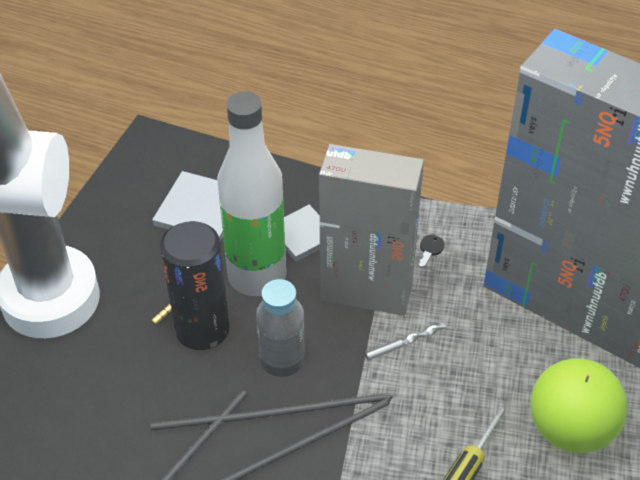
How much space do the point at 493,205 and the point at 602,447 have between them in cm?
138.8

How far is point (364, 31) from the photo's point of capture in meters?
2.693

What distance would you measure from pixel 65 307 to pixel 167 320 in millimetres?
99

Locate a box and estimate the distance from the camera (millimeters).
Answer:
(368, 228), 1000 millimeters

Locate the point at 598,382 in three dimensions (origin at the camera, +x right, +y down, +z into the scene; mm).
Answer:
(238, 122, 944)

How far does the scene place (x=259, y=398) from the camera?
3.362 ft

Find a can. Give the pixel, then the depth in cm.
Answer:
[195,284], 98.0 cm

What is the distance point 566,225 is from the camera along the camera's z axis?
3.210 ft

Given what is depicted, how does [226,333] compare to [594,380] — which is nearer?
[594,380]

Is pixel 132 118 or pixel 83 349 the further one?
pixel 132 118

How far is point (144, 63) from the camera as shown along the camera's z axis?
2.619 m

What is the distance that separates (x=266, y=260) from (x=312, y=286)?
0.226 feet

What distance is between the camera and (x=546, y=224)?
993mm

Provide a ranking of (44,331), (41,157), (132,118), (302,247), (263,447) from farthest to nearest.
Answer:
(132,118) → (302,247) → (44,331) → (263,447) → (41,157)

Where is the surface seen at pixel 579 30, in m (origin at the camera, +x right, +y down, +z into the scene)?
(0.633, -0.511, 2.691)

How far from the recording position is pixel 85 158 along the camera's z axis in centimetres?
241.2

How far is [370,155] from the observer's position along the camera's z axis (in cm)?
97.6

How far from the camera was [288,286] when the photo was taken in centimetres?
98.2

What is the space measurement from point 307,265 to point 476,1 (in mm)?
1800
